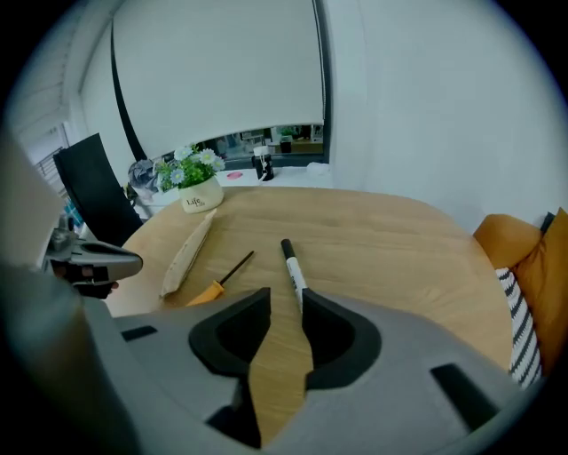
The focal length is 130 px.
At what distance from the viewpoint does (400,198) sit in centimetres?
31.1

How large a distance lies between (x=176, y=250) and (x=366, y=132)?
60.8 cm

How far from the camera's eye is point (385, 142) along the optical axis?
1.110 feet

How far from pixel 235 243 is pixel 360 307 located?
0.221m

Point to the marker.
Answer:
(293, 271)

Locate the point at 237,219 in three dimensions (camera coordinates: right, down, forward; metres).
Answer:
(-0.110, -0.010, 0.298)

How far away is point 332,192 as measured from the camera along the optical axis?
0.354 m

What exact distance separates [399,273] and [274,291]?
0.186 m

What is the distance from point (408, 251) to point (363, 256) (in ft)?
0.301

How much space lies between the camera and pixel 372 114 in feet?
0.980

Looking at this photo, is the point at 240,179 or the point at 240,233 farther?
the point at 240,179

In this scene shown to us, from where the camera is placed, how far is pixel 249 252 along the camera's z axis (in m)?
0.220

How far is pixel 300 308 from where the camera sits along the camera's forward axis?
145 millimetres

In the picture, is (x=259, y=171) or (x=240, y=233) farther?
(x=259, y=171)

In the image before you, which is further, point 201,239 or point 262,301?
point 201,239

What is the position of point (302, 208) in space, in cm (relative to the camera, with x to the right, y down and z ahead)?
(3.9, -3.4, 30.7)

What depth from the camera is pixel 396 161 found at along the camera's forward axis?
1.181ft

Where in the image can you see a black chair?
[93,192]

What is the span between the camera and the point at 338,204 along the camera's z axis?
305 mm
